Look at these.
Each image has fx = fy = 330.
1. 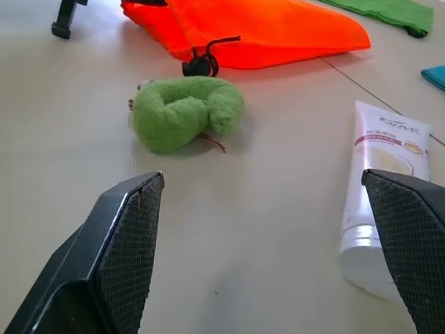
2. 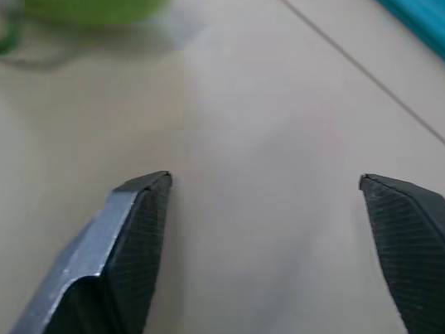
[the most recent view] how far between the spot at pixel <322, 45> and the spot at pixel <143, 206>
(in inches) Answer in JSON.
{"estimate_in": 6.2}
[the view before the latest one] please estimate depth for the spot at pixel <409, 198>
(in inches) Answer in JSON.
{"estimate_in": 2.9}
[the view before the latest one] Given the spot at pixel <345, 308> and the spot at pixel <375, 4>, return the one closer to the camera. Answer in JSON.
{"estimate": "spot at pixel <345, 308>"}
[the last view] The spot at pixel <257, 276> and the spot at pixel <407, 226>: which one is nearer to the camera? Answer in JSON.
{"estimate": "spot at pixel <407, 226>"}
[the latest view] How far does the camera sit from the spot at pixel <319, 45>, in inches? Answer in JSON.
{"estimate_in": 7.3}
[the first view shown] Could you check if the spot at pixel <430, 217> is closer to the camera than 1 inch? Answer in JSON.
{"estimate": false}
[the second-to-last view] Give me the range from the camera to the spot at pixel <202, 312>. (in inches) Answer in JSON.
{"estimate_in": 5.6}
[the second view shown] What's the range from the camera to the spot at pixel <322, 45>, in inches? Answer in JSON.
{"estimate_in": 7.4}
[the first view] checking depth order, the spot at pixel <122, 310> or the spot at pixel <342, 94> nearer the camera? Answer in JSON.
{"estimate": "spot at pixel <122, 310>"}
